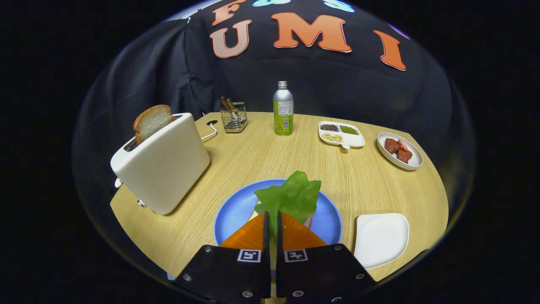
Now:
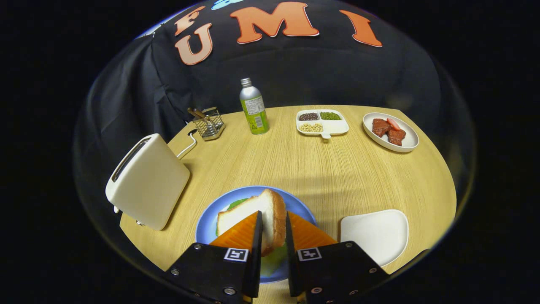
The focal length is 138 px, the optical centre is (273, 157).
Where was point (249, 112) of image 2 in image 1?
[279, 112]
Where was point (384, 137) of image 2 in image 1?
[394, 155]
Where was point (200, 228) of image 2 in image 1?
[219, 217]
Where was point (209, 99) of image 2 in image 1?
[231, 94]
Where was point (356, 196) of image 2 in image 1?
[368, 200]
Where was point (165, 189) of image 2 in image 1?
[183, 171]
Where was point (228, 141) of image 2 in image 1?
[252, 137]
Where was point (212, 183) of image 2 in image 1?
[234, 173]
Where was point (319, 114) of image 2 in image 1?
[339, 127]
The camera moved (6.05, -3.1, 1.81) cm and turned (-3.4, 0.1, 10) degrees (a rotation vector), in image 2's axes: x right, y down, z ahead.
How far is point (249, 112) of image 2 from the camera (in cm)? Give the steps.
Match in image 1: (279, 112)
Lens distortion: too large to triangulate
Estimated depth: about 38.3 cm
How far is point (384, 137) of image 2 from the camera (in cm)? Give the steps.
Match in image 1: (394, 155)
Lens distortion: too large to triangulate
Estimated depth: about 31.8 cm
